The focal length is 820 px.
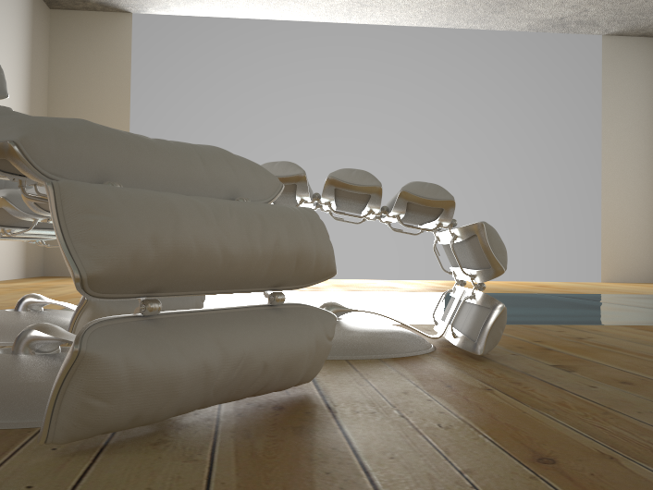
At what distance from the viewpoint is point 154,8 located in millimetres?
7444

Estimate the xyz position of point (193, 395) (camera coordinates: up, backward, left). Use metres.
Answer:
(-0.18, -1.02, 0.16)

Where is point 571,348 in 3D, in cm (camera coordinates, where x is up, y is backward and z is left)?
(-26, -205, -61)

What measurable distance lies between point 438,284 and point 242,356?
5796 millimetres

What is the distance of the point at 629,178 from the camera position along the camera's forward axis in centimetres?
805

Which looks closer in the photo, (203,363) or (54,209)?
(54,209)

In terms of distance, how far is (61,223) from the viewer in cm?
89

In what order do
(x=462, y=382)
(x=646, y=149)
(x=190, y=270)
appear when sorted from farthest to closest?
(x=646, y=149) > (x=462, y=382) > (x=190, y=270)

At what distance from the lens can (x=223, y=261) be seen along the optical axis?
106cm

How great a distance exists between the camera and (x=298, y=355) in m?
1.21

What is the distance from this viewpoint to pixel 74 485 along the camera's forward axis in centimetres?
79

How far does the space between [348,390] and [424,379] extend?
0.64ft

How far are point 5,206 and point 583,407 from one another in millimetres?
1355

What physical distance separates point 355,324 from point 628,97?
6.98 meters

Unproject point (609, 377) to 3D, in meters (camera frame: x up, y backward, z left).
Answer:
(-0.25, -1.54, -0.53)

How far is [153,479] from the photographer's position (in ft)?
2.66

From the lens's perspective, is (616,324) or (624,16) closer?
(616,324)

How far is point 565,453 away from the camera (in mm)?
936

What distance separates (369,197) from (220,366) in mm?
804

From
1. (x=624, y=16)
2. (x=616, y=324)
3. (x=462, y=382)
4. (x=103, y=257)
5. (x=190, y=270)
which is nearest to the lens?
(x=103, y=257)

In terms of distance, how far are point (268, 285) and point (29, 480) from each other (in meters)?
0.49

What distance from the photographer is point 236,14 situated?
7569 mm
